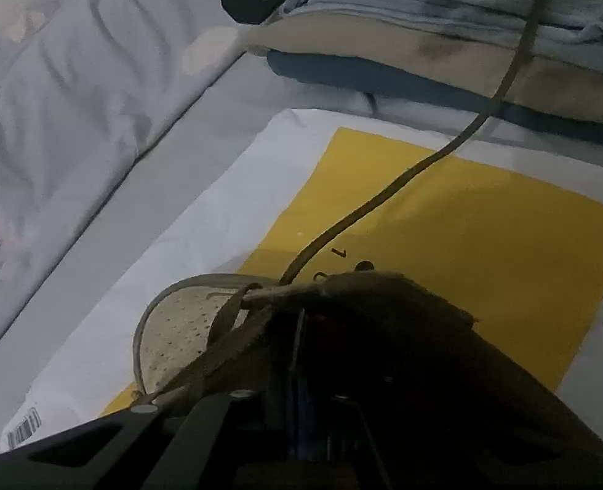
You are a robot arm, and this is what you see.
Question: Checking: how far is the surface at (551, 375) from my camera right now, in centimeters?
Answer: 15.3

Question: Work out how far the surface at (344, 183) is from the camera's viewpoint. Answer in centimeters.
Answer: 27.3

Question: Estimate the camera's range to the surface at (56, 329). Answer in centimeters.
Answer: 36.3

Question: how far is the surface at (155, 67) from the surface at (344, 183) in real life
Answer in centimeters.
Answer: 50.3

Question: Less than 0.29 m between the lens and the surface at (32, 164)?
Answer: Nope.

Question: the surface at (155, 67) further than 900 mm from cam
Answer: Nope.

